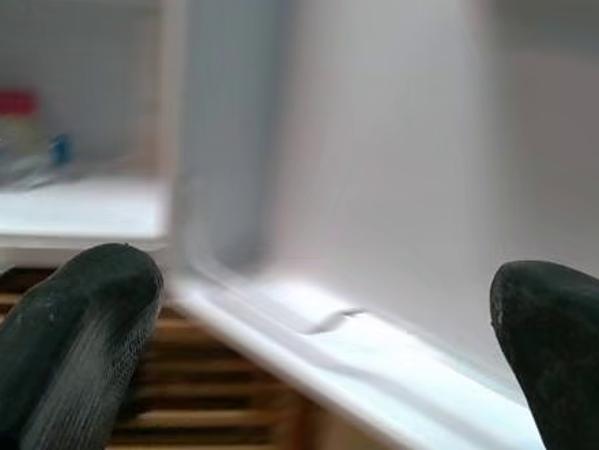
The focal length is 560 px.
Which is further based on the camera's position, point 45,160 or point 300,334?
point 45,160

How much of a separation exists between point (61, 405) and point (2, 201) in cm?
49.1

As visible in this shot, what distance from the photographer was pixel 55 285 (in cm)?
7.5

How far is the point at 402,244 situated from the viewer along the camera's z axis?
28.8 centimetres

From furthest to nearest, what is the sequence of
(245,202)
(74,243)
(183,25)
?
(74,243) > (245,202) > (183,25)

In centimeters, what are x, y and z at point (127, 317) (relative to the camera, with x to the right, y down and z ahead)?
(-2.7, 1.4, 8.5)

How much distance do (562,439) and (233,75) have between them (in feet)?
0.85

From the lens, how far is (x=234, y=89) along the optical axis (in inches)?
12.03

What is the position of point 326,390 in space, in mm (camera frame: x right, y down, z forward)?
(13, 82, 275)

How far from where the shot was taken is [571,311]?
3.10 inches

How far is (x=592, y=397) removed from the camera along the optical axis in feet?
0.24

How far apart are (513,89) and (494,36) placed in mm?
23

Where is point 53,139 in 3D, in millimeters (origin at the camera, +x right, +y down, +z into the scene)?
(-238, -82, 523)

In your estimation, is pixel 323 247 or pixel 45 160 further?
pixel 45 160

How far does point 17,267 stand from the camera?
456 millimetres

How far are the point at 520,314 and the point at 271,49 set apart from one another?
243mm

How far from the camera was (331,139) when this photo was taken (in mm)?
299

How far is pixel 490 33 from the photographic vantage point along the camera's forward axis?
8.87 inches

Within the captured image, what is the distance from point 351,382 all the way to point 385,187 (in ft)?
0.33

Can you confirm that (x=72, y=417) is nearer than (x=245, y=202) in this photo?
Yes

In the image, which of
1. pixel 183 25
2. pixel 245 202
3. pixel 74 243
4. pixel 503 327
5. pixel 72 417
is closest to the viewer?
pixel 72 417

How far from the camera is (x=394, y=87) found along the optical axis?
0.26 m

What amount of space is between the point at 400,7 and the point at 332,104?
0.204ft
